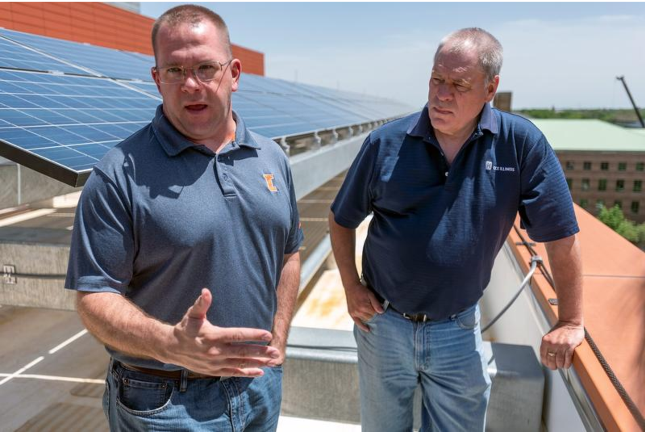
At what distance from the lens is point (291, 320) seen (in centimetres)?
210

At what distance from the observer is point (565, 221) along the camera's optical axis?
2057 mm

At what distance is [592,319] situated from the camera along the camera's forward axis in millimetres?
2727

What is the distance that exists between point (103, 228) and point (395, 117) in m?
20.3

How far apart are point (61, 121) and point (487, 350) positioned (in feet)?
10.7

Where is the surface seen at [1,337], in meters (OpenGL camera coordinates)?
(-3.98, -1.51, -6.39)

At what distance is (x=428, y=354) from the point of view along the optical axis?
7.25 ft

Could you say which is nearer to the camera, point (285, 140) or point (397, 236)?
point (397, 236)

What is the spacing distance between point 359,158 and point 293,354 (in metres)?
1.73

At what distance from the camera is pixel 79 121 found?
12.2ft

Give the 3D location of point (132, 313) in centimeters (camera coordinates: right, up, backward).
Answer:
(-55, -28, -150)

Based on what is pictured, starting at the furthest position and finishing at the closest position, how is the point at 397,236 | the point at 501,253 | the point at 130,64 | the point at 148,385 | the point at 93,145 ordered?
the point at 130,64 → the point at 501,253 → the point at 93,145 → the point at 397,236 → the point at 148,385

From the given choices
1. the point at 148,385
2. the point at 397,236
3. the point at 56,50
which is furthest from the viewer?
the point at 56,50

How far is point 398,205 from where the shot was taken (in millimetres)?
2148

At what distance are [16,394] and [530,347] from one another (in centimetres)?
472

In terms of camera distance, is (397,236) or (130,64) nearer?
(397,236)

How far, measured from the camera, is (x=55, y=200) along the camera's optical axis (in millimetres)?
14305

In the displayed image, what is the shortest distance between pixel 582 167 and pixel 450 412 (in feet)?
95.3

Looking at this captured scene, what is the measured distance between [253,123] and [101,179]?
4657 millimetres

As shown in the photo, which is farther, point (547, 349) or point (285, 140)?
point (285, 140)

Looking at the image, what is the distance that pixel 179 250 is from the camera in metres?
1.61

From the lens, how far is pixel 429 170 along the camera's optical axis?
2117mm

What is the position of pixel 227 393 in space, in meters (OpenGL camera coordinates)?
(-0.33, -0.61, -1.77)
